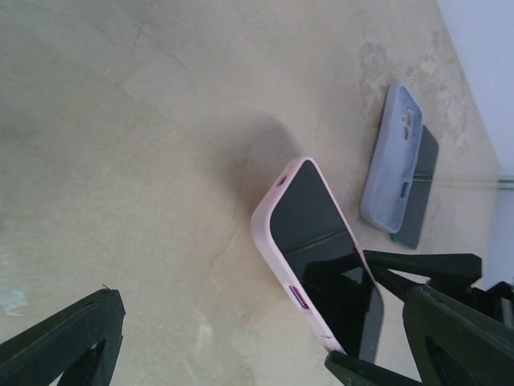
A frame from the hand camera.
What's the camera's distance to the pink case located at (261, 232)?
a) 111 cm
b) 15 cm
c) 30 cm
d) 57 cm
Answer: b
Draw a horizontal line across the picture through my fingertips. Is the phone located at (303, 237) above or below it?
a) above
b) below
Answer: a
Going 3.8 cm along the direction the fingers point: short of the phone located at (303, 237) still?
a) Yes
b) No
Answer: a
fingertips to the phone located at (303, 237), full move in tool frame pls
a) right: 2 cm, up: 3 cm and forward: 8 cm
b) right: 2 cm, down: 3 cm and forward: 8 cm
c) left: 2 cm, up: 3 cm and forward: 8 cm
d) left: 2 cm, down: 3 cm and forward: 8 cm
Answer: b
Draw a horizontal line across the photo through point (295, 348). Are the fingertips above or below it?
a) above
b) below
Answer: a
